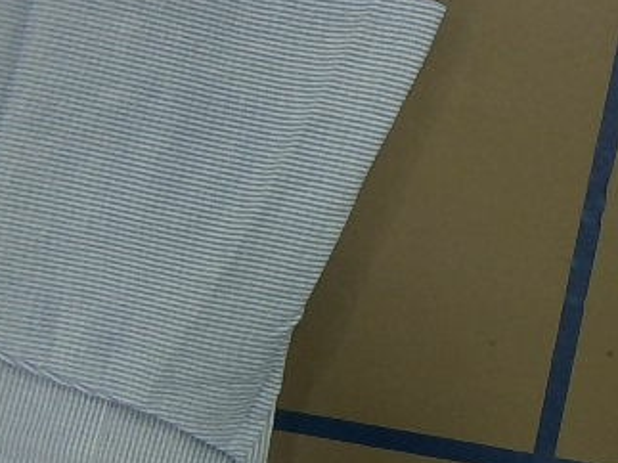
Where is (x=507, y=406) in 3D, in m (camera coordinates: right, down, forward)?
(0.091, 0.080, 0.396)

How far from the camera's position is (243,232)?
39.3 cm

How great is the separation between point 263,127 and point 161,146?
0.045m

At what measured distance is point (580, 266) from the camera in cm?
39.3

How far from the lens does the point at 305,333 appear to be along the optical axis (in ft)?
1.328

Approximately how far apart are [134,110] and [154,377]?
0.118 m

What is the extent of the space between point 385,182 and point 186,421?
0.138m

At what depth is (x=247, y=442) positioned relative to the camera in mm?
396

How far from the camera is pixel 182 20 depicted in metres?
0.400

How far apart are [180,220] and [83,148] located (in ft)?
0.174

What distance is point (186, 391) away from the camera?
394 millimetres

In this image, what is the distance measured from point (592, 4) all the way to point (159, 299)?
23.4 cm

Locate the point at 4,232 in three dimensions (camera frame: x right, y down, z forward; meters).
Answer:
(-0.133, 0.001, 0.407)

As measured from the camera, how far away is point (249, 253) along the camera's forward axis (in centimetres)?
39.2

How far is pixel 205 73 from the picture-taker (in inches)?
15.73

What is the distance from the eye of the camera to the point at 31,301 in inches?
15.94

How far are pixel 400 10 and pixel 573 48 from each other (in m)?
0.080

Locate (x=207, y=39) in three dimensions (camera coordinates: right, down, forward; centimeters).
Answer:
(-4.4, -8.4, 39.9)
